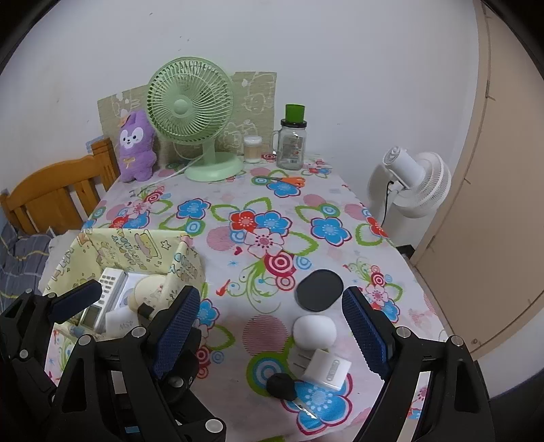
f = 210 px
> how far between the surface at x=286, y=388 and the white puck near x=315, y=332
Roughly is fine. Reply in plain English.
The segment joining the surface at x=286, y=388 and the white puck near x=315, y=332 has a length of 8 cm.
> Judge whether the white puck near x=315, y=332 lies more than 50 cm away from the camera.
No
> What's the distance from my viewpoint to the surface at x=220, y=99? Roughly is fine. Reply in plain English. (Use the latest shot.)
The camera depth at the surface at x=220, y=99 is 36 cm.
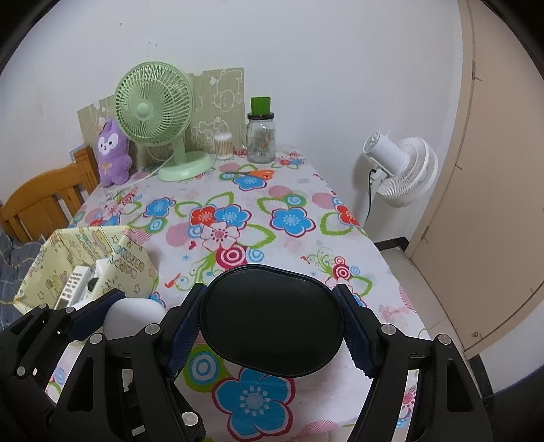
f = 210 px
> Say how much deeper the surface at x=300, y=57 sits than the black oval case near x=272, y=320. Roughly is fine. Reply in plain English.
The additional distance from the camera to the surface at x=300, y=57, beyond the black oval case near x=272, y=320, is 38 cm.
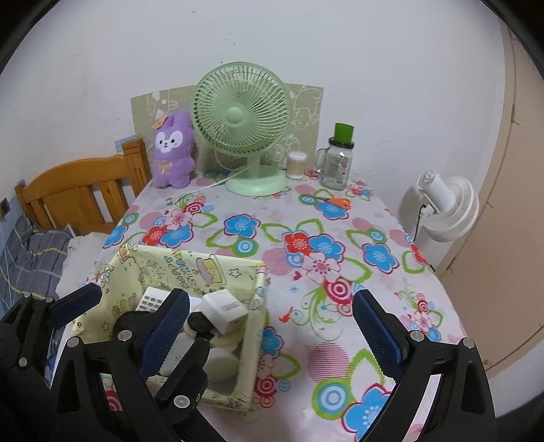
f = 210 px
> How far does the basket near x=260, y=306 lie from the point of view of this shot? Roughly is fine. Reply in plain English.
The basket near x=260, y=306 is at a depth of 19 cm.
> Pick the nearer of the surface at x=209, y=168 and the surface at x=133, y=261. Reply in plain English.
Of the surface at x=209, y=168 and the surface at x=133, y=261, the lower depth value goes to the surface at x=133, y=261.
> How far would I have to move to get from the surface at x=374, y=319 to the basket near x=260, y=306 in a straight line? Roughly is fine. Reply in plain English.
The vector from the surface at x=374, y=319 to the basket near x=260, y=306 has a length of 12 cm.
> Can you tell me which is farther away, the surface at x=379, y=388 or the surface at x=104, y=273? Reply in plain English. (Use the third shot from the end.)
In terms of distance to the camera, between the surface at x=379, y=388 and the surface at x=104, y=273 the larger belongs to the surface at x=104, y=273.
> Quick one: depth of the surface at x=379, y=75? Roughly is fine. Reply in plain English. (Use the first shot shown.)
The distance between the camera and the surface at x=379, y=75 comes out to 50 cm.
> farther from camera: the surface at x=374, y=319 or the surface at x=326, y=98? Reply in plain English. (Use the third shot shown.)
Comparing how far the surface at x=374, y=319 and the surface at x=326, y=98 are from the camera, the farther is the surface at x=326, y=98.
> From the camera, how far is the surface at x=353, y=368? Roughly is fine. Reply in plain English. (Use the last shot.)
From where the picture was taken, the surface at x=353, y=368 is about 21 cm away.
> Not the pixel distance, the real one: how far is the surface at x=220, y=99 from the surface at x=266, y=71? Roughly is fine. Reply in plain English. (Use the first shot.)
Going straight from the surface at x=220, y=99 to the surface at x=266, y=71 covers 26 cm.
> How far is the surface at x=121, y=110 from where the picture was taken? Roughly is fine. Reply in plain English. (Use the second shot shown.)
The distance between the lens and the surface at x=121, y=110 is 32 cm.
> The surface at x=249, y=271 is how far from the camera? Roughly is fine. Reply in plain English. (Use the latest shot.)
Measured from the camera, the surface at x=249, y=271 is 23 cm away.
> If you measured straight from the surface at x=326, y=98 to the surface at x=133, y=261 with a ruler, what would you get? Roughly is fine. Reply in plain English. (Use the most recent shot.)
The surface at x=133, y=261 lies at a distance from the surface at x=326, y=98 of about 63 cm.
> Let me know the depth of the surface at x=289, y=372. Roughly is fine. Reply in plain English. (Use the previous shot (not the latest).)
The surface at x=289, y=372 has a depth from the camera of 8 cm.
